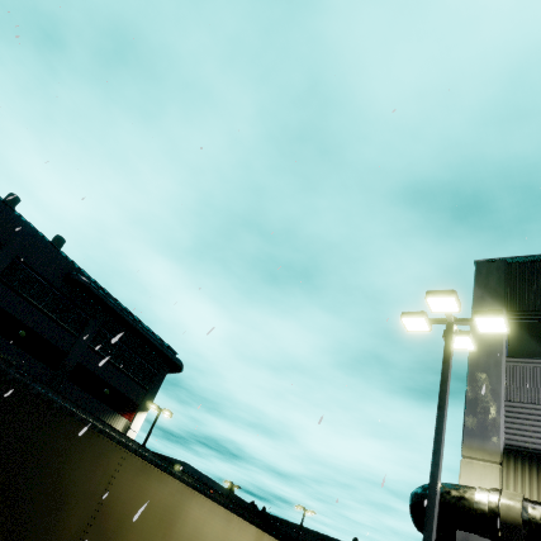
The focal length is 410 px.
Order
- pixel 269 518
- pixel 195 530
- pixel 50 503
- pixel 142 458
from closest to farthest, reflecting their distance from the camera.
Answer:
pixel 50 503 → pixel 142 458 → pixel 195 530 → pixel 269 518

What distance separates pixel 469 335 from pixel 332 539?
6686cm

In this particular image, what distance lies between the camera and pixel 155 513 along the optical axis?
8099 mm

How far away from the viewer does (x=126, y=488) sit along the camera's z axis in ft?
24.9

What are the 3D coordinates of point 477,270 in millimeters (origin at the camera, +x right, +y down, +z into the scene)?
(7594, 49, 16326)

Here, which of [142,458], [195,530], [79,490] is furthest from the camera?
[195,530]

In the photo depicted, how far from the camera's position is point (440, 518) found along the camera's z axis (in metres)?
10.7

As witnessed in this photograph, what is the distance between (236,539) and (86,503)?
4704 millimetres

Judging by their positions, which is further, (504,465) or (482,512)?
(504,465)

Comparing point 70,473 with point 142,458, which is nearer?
point 70,473

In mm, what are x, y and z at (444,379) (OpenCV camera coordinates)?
(4128, 2689, 10447)

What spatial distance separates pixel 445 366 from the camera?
1065 cm

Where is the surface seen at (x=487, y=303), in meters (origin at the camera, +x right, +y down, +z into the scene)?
(7.42, 1.20, 15.22)

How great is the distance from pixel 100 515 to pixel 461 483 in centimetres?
972

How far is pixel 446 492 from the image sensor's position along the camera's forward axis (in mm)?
10804

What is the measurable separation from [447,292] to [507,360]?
4.92 m

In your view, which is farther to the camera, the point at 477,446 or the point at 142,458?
the point at 477,446

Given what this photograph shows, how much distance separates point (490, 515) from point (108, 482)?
8.64 meters

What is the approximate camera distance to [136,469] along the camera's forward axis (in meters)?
7.82

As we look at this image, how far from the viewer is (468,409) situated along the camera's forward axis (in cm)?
1312

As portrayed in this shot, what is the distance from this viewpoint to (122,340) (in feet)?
103

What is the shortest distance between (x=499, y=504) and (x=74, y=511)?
9.40 metres

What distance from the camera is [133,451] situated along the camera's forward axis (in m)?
7.78
